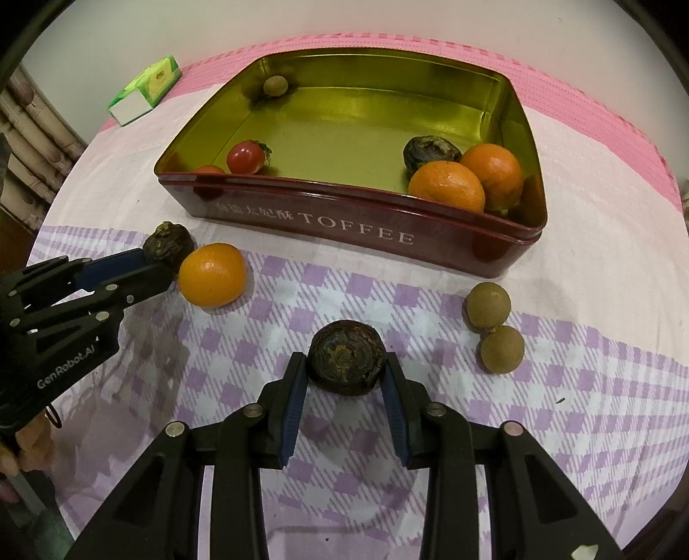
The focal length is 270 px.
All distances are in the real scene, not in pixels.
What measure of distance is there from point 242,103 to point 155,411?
0.884 feet

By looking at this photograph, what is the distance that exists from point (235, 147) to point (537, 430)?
0.265 m

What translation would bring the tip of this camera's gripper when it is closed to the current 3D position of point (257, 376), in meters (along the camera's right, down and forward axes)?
(-0.048, 0.009, 0.006)

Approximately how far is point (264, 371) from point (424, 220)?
4.35 inches

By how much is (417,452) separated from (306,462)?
7.9cm

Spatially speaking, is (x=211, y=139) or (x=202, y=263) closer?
(x=202, y=263)

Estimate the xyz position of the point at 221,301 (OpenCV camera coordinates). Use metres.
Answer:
(-0.066, 0.005, 0.134)

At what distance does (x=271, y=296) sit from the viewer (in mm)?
148

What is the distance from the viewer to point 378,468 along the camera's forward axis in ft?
0.368

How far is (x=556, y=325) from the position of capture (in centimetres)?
12.0

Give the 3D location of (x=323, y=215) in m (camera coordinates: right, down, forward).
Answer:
(-0.010, -0.039, 0.129)

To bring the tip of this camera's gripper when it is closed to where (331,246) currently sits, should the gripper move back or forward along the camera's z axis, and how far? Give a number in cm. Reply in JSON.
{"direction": "forward", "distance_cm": 2.4}

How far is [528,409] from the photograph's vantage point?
0.110 m

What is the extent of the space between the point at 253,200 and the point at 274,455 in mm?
122

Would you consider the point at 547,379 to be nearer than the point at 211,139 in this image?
Yes

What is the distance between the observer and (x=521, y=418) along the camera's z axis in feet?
0.356

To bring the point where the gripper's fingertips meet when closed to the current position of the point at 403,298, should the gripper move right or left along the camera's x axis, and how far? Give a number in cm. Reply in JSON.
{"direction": "right", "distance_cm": 3.1}

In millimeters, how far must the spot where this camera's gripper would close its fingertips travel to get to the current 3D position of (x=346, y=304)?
32

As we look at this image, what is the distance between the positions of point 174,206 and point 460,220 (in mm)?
214

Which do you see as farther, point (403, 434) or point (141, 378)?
point (141, 378)

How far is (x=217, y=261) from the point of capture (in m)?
0.126

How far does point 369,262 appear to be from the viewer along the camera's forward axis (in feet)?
0.483

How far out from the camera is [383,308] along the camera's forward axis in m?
0.138

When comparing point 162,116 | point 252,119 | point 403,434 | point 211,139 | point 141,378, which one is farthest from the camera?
point 162,116

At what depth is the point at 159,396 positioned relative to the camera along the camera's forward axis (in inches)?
5.35

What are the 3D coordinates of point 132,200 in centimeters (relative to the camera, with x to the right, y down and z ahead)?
(-21.9, -9.6, 20.0)

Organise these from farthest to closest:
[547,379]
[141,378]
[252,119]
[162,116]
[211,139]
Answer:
[162,116] > [252,119] > [211,139] > [141,378] > [547,379]
